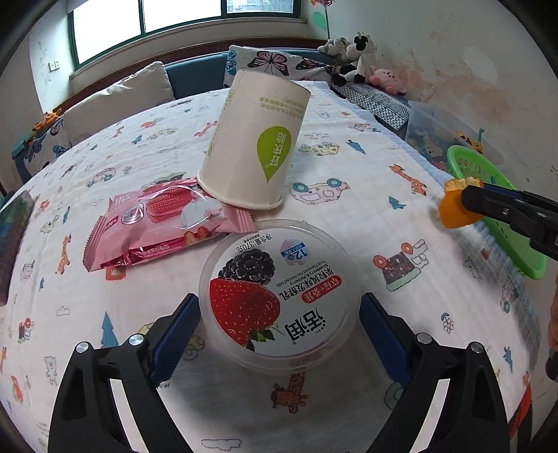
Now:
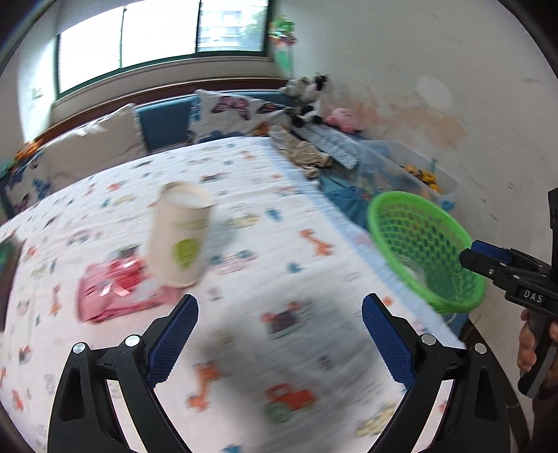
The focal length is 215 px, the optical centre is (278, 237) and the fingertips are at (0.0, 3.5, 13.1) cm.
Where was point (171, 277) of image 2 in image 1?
[247, 195]
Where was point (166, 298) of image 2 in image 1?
[234, 226]
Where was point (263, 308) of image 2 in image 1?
[373, 249]
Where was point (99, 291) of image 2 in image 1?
[122, 224]
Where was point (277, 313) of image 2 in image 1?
[389, 256]
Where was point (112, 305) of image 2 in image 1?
[143, 241]
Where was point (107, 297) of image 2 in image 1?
[136, 227]
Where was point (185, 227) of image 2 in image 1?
[278, 109]
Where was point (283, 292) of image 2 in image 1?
[391, 230]
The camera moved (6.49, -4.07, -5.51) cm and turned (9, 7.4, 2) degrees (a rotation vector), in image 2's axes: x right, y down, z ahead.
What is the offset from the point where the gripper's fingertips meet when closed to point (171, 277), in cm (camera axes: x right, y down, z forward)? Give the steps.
In image 1: (247, 195)
Lens distortion: too large to triangulate
Depth by eye ≈ 18.3 cm
Right of the camera ≈ -10.1 cm
Down from the camera ≈ 3.8 cm
From the fingertips = (right, down, depth) − fingertips = (-10.1, 3.8, 18.3) − (0.0, 3.5, 13.1) = (-10.1, 0.3, 5.2) cm
Is that point where the fingertips would close? no
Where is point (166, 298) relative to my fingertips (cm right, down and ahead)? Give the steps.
In image 1: (234, 226)
Lens distortion: too large to triangulate
Depth by eye ≈ 17.7 cm
Right of the camera ≈ -10.5 cm
Down from the camera ≈ 5.8 cm
From the fingertips = (right, down, depth) − fingertips = (-10.5, 5.8, 17.7) − (0.0, 3.5, 13.1) = (-10.5, 2.3, 4.6) cm
Is that point where the fingertips would close? no
